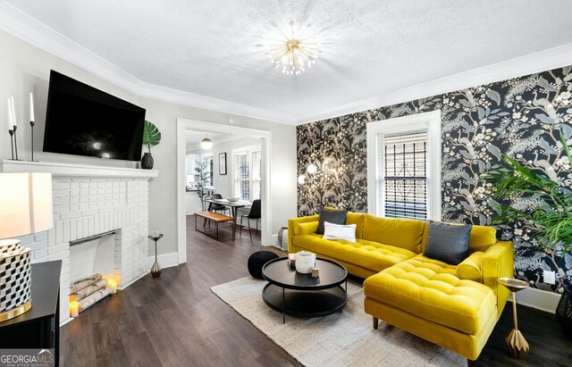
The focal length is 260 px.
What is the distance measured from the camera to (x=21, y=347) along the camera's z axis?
1133 mm

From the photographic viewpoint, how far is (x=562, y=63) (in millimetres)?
2609

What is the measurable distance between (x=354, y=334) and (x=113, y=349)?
6.53 ft

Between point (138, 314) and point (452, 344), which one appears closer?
point (452, 344)

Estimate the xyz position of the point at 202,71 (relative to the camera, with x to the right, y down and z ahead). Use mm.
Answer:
(-1026, -1372, 3143)

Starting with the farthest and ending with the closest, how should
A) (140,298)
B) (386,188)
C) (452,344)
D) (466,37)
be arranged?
1. (386,188)
2. (140,298)
3. (466,37)
4. (452,344)

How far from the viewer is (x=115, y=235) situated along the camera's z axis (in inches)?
125

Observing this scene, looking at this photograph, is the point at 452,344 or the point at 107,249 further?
the point at 107,249

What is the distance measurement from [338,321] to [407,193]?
233 centimetres

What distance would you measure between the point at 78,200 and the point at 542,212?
15.6ft

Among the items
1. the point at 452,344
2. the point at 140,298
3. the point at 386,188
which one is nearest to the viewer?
the point at 452,344

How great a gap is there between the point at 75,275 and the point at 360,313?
313 cm

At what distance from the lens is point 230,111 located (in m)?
4.49

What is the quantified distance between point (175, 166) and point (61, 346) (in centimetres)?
244

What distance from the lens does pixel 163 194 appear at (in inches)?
151

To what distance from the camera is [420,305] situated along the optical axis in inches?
77.1

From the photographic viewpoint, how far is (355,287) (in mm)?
3205

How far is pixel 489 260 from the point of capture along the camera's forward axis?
85.4 inches

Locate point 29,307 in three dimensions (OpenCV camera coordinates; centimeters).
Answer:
(-120, 58, 119)

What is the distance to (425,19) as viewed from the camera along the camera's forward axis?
2.12m

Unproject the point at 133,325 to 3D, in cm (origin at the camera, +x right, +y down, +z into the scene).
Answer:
(-142, 132, 238)

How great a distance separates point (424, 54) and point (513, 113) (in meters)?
1.27

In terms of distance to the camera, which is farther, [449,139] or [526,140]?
[449,139]
